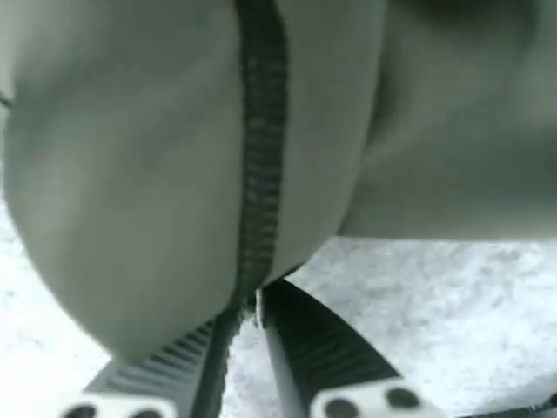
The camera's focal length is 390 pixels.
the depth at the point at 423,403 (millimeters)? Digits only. 72
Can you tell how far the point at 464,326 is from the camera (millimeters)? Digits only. 163
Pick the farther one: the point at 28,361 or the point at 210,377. point at 28,361
